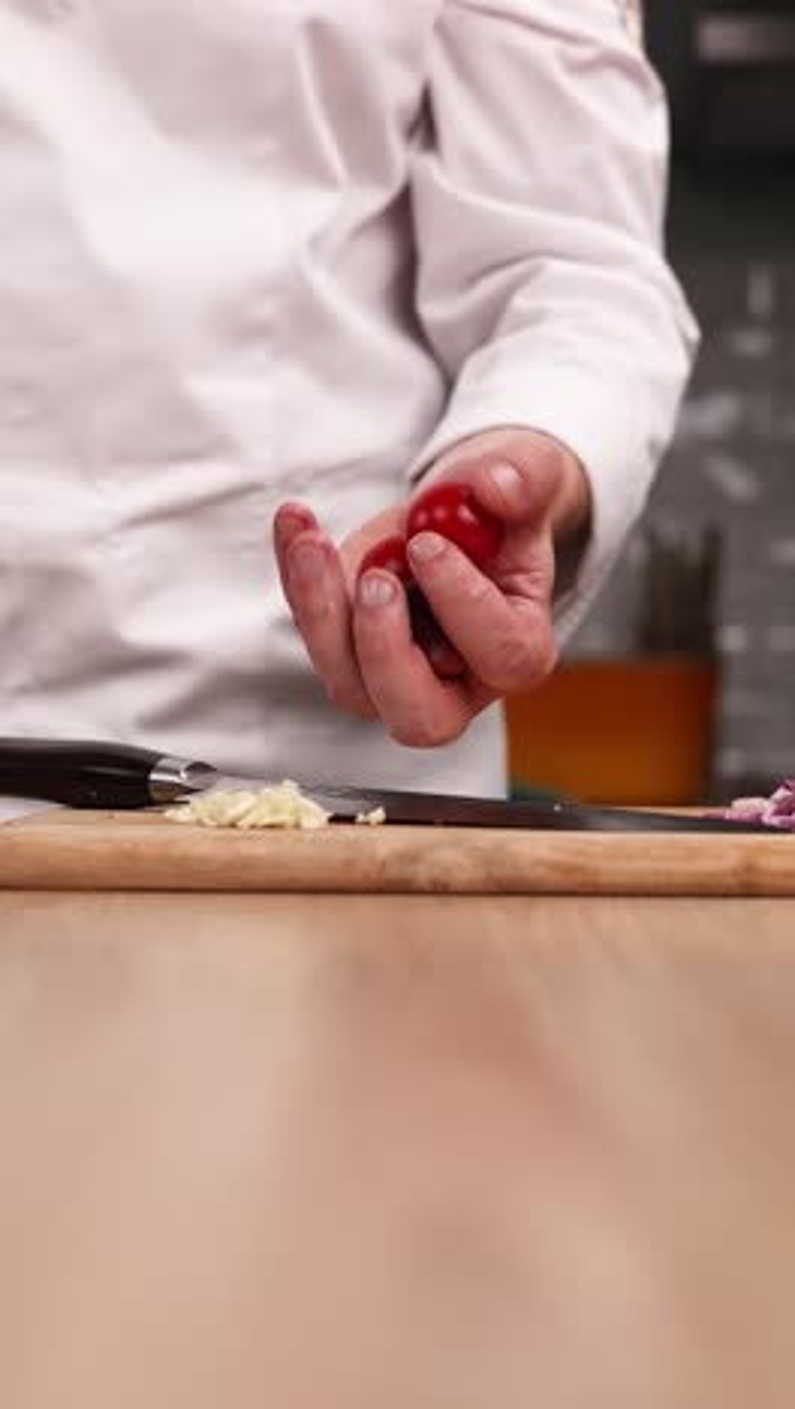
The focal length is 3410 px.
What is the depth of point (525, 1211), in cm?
106.9
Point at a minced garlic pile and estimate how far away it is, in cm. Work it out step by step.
Location: (260, 811)
Edge pixels: (170, 808), (383, 814)
Span in the image = √((383 - 170)² + (814 - 808)²) = 213 px
Actual span ≈ 7.7 cm
Depth = focal length · actual span / span in the image = 3410 · 7.7 / 213 = 123.3 cm
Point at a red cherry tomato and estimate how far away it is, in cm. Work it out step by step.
Location: (459, 522)
Edge pixels: (420, 498), (498, 546)
Span in the image = √((498 - 420)² + (546 - 498)²) = 92 px
Actual span ≈ 3.7 cm
Depth = focal length · actual span / span in the image = 3410 · 3.7 / 92 = 137.1 cm
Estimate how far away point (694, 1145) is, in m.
1.072
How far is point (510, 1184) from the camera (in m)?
1.073
